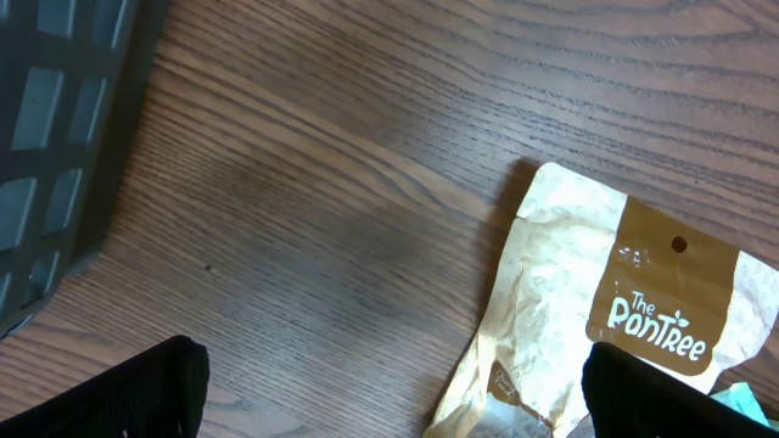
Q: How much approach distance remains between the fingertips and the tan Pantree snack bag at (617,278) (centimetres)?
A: Something like 7.4 centimetres.
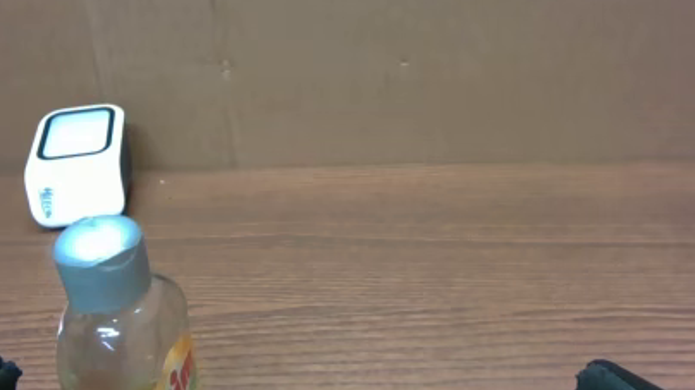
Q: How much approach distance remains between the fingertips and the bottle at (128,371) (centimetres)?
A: Something like 8.3 centimetres.
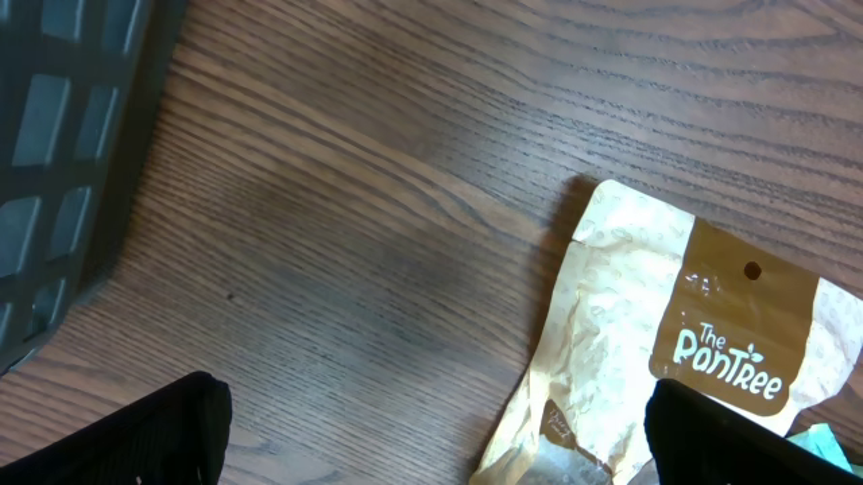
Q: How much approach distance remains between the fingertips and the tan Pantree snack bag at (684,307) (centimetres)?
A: Something like 7.4 centimetres.
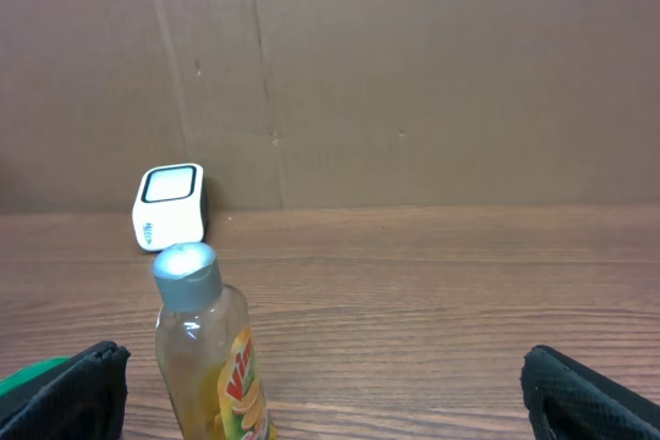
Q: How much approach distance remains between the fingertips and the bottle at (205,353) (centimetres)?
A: Something like 8.3 centimetres.
